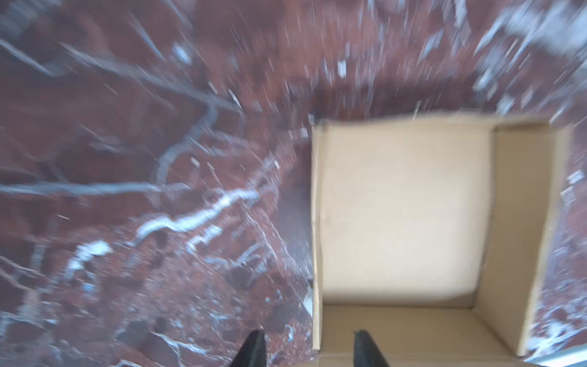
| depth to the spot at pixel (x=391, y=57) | 20.7 centimeters |
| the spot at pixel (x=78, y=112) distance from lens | 24.1 centimeters |
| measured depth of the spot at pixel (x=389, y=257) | 23.5 centimeters |
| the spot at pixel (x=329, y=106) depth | 21.8 centimeters |
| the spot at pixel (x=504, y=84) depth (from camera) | 20.1 centimeters |
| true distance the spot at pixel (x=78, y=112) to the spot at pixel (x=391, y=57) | 25.5 centimeters |
